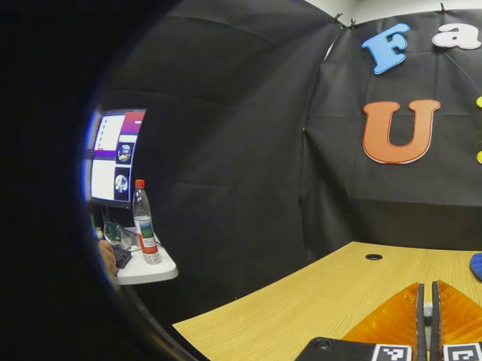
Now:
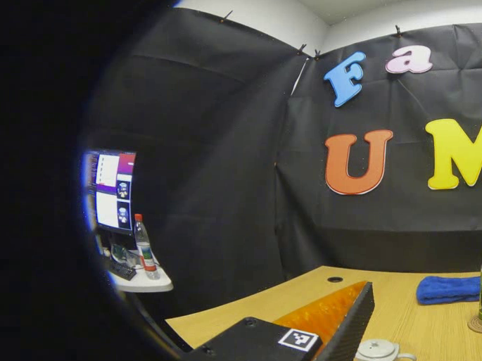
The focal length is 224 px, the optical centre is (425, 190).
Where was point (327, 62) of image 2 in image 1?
[364, 31]
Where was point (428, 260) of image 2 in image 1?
[471, 235]
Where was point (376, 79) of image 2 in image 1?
[421, 50]
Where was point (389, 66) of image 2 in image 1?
[436, 39]
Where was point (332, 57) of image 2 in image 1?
[370, 27]
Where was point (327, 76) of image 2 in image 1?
[365, 44]
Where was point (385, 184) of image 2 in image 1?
[431, 155]
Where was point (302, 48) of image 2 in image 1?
[337, 16]
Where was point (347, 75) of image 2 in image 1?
[389, 45]
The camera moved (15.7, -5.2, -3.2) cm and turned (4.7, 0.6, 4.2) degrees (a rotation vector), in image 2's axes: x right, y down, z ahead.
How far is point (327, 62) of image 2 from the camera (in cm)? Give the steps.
Same point in image 1: (364, 31)
Lens distortion: too large to triangulate
Depth by eye ≈ 101.9 cm
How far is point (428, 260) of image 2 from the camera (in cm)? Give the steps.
Same point in image 1: (471, 235)
Lens distortion: too large to triangulate
Depth by eye ≈ 76.1 cm
